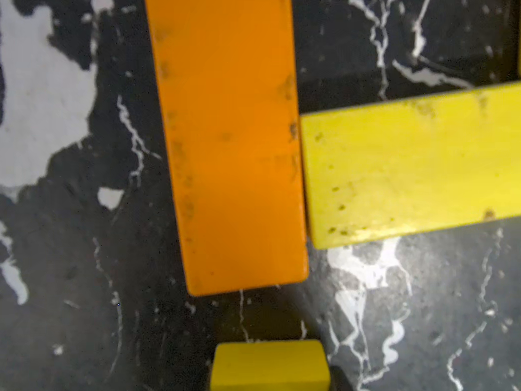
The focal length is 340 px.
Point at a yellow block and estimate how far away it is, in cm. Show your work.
Position in the image: (442, 161)
Edge pixels: (486, 88), (505, 217)
Apparent span = √((505 − 486)² + (217 − 88)²) = 130 px
True span ≈ 2.8 cm
Distance from the camera = focal length × true span / apparent span = 340 × 2.8 / 130 = 7.3 cm
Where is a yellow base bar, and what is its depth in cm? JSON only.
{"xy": [271, 378], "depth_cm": 8.0}
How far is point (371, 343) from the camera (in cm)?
9.9
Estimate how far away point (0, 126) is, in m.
0.079
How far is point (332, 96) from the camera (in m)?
0.083
